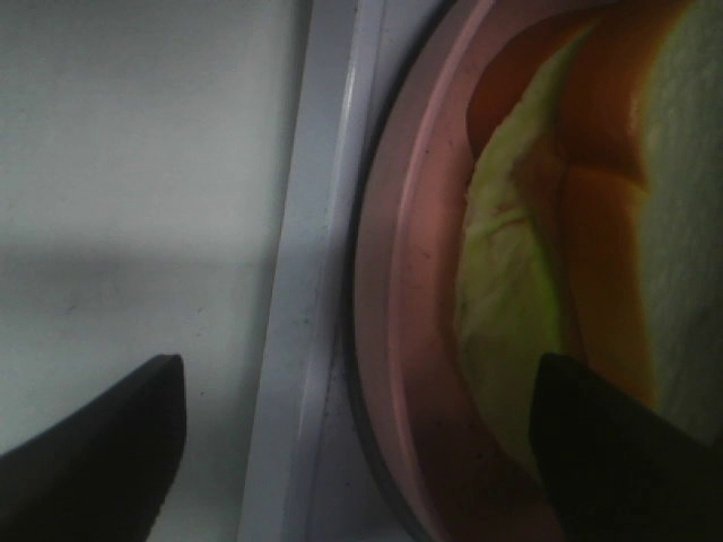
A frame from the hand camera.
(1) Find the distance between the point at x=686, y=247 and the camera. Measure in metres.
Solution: It's roughly 0.144 metres from the lens.
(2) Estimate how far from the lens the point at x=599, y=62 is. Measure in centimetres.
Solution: Roughly 13.5 centimetres from the viewpoint.
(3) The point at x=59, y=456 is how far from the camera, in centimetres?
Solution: Approximately 7.8 centimetres.
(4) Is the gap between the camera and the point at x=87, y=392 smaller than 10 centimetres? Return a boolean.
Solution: False
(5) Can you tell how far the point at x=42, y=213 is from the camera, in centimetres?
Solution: 16.0 centimetres from the camera.
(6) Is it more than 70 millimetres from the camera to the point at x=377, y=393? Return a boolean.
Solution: True
